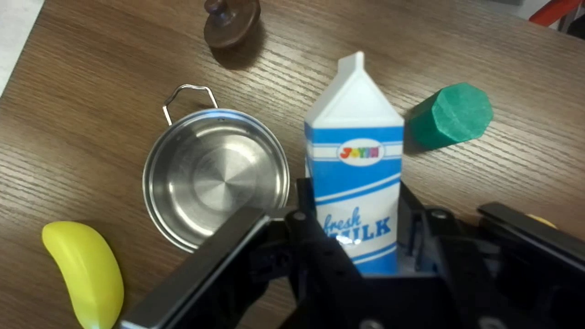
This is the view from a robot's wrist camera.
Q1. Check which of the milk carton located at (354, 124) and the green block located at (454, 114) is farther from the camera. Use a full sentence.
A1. Of the milk carton located at (354, 124) and the green block located at (454, 114), the more distant from the viewpoint is the green block.

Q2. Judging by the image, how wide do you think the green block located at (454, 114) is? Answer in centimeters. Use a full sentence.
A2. In reality, the green block located at (454, 114) is 3.7 cm wide.

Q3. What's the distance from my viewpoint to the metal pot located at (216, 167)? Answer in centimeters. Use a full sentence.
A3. The metal pot located at (216, 167) appears at a camera distance of 25.6 cm.

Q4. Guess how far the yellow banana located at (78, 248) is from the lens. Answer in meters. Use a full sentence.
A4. The depth of the yellow banana located at (78, 248) is 0.232 m.

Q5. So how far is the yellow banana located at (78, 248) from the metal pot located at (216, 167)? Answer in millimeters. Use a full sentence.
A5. The actual distance between the yellow banana located at (78, 248) and the metal pot located at (216, 167) is close to 108 mm.

